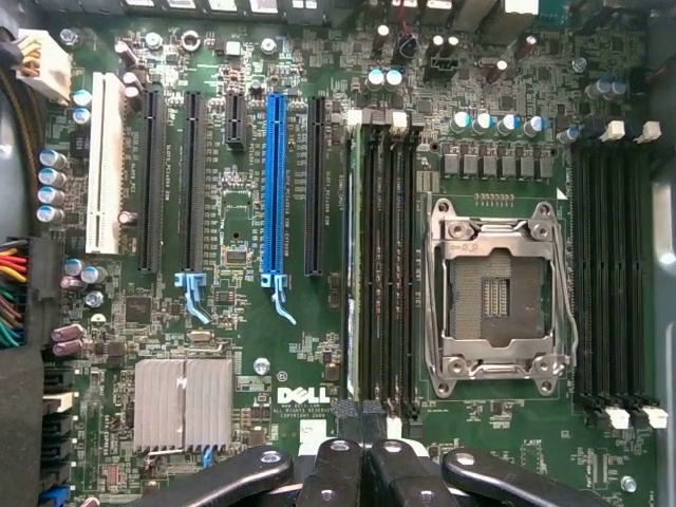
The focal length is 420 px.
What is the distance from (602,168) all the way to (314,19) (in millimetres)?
174

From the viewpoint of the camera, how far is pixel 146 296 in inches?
8.10

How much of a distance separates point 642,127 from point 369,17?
0.505 feet

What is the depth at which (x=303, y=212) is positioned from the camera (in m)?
0.214

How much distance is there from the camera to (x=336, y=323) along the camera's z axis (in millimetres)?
213

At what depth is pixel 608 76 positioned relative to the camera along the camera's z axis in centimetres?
23.1

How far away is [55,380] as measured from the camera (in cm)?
19.3

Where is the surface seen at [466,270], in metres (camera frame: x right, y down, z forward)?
(0.067, 0.006, 0.216)

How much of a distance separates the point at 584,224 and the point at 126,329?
24.4 cm

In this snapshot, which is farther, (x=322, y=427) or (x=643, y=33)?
(x=643, y=33)

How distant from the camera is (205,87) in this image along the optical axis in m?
0.213

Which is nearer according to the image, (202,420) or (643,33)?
(202,420)

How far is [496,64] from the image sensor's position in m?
0.214

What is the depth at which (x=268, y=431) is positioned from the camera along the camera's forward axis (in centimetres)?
20.8

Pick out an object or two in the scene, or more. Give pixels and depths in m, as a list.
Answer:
- flat motherboard (243, 349): 0.208 m

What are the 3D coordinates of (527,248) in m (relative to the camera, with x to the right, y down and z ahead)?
(0.099, -0.005, 0.214)

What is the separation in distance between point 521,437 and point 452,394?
44mm

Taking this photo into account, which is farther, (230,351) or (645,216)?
(645,216)
